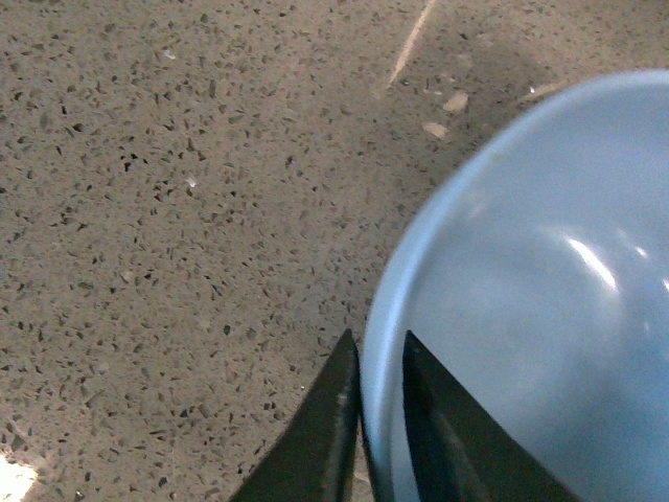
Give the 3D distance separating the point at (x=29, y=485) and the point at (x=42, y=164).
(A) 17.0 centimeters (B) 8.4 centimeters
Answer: B
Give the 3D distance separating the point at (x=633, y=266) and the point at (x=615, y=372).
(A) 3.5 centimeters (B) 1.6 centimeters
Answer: A
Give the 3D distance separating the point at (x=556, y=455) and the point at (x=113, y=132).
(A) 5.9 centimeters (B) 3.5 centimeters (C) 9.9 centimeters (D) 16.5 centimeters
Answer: D
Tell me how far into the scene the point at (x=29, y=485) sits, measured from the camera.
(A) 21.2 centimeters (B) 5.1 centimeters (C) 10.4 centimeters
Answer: C
